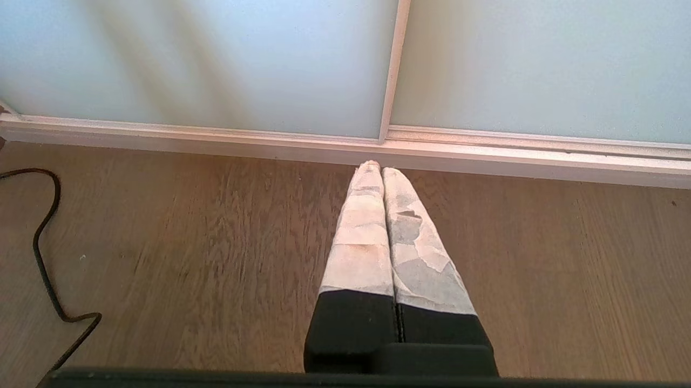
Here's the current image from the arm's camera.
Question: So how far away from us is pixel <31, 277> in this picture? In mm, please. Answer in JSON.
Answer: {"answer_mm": 715}

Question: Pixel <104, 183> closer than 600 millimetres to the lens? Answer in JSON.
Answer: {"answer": false}

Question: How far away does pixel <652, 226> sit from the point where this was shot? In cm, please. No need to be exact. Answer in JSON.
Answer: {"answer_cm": 80}

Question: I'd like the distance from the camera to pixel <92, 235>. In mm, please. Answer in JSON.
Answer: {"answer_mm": 756}

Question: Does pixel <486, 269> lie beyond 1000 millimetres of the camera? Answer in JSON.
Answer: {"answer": false}

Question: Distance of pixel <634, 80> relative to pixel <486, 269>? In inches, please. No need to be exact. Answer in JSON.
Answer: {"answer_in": 17}

